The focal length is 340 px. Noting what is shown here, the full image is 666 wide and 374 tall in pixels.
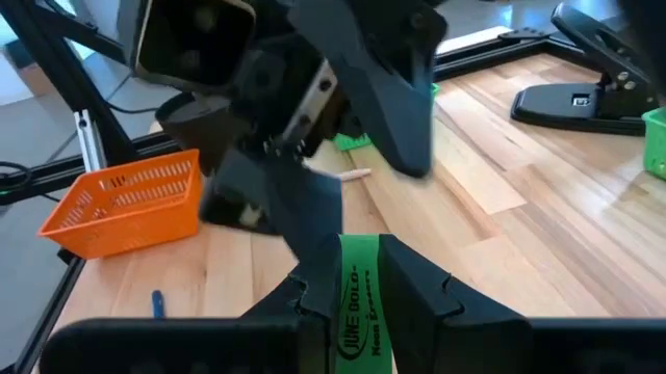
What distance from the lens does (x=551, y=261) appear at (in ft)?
0.885

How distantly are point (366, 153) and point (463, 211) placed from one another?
0.157 meters

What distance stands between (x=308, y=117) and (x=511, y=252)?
0.221 metres

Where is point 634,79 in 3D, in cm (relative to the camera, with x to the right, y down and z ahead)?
(30.9, -11.1, 34.0)

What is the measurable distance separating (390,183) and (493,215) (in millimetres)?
114

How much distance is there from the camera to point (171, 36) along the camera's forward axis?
139mm

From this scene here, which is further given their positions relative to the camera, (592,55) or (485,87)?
(485,87)

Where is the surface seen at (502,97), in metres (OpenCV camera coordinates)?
(0.250, -0.134, 0.490)

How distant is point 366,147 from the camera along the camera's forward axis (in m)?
0.456

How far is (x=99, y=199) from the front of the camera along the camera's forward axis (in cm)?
42.9

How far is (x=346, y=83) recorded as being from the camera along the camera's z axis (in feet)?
0.348

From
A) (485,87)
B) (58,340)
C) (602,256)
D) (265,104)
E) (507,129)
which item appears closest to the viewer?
(58,340)

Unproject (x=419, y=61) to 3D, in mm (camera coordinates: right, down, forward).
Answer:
(33, -47, 124)

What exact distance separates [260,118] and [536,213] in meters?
0.274

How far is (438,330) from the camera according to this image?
60 millimetres

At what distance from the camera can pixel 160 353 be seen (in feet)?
0.116

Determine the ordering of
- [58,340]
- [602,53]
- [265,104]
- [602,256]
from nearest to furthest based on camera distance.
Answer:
1. [58,340]
2. [265,104]
3. [602,256]
4. [602,53]

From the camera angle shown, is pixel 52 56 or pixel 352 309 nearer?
pixel 352 309

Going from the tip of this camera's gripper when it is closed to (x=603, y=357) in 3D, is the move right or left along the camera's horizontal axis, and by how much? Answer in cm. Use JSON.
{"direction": "right", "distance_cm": 1.9}

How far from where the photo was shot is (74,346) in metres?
0.035

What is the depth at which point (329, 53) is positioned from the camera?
11.4 centimetres

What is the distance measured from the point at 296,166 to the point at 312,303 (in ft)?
0.332

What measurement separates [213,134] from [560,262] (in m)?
0.381

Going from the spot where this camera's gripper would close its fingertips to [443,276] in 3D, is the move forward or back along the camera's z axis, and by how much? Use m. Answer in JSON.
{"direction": "back", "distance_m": 0.034}

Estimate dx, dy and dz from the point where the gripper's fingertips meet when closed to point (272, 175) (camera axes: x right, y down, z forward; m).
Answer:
(-0.035, -0.024, 0.031)

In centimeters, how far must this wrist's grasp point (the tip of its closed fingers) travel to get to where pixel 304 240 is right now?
2.0

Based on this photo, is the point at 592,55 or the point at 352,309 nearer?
the point at 352,309
